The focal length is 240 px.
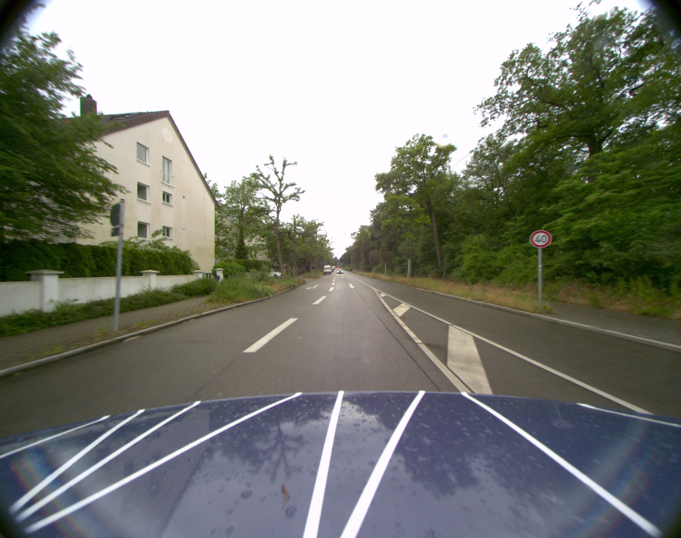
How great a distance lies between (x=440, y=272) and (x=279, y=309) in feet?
83.2

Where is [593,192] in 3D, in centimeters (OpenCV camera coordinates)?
(1263, -395, 1201)

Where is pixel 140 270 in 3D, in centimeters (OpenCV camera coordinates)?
(-906, -6, 1074)

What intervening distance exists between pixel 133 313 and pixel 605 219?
1993 cm

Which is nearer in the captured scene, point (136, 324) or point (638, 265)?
point (136, 324)

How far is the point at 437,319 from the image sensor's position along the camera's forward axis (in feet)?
25.2

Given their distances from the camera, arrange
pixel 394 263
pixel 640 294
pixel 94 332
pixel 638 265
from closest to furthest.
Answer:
pixel 94 332 < pixel 640 294 < pixel 638 265 < pixel 394 263

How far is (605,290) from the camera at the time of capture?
10960 mm

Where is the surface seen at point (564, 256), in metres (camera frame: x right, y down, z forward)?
(11.85, -0.80, 12.72)

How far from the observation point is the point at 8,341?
215 inches

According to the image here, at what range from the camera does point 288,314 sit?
28.7 ft

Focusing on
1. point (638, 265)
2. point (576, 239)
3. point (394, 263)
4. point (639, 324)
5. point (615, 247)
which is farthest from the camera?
point (394, 263)

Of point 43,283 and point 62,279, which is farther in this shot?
point 62,279

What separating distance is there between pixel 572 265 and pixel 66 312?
20782 millimetres

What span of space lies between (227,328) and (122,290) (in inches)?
236

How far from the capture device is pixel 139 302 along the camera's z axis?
360 inches

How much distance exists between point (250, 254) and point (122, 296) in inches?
979

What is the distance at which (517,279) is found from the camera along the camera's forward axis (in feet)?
54.0

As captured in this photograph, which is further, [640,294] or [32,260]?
[640,294]

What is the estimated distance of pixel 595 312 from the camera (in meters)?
9.65

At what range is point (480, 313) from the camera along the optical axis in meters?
8.88

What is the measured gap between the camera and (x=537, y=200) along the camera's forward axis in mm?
20884

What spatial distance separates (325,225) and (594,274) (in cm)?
4310
